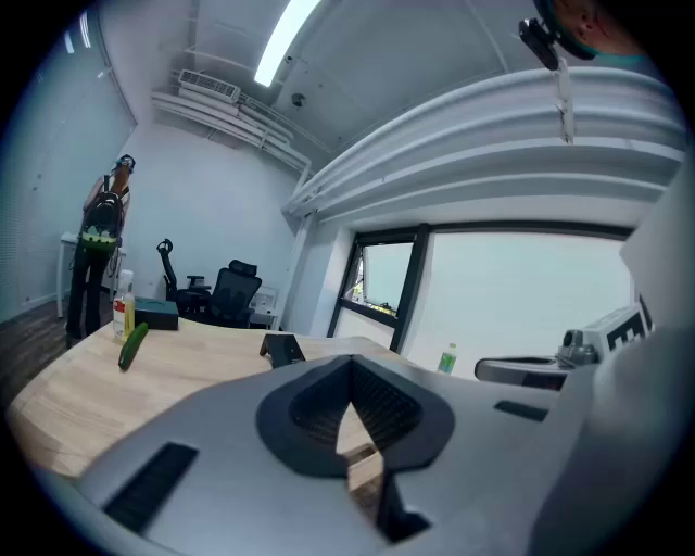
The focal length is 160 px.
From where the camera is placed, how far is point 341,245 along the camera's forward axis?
1.863 m

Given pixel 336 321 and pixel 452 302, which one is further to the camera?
pixel 336 321

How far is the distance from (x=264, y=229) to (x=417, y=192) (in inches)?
82.46

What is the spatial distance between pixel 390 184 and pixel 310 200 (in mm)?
1068

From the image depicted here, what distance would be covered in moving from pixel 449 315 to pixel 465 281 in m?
0.267

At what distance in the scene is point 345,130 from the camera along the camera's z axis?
186.0cm

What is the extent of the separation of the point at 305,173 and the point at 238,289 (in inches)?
70.17

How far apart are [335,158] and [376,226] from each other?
5.436ft

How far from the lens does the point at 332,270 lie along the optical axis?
183.0 cm

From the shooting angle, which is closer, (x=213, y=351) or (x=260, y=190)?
(x=213, y=351)

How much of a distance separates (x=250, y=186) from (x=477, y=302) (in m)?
2.942

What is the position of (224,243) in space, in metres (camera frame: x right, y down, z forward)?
(-1.691, -0.445, 1.916)

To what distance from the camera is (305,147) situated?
2.178 metres

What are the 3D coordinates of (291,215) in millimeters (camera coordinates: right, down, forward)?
(-905, -978, 2474)

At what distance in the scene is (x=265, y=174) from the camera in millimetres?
2120

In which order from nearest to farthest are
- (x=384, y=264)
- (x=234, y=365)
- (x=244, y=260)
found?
(x=234, y=365) < (x=384, y=264) < (x=244, y=260)

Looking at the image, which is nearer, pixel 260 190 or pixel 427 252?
pixel 427 252

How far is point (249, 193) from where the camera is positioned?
2030 millimetres

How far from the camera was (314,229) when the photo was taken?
95.11 inches

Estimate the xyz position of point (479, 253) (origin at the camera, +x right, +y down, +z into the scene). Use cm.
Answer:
(92.7, -16.0, 97.2)

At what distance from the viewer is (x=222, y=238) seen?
6.194ft

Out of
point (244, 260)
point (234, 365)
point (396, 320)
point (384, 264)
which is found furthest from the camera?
point (244, 260)

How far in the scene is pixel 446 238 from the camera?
3.891 feet
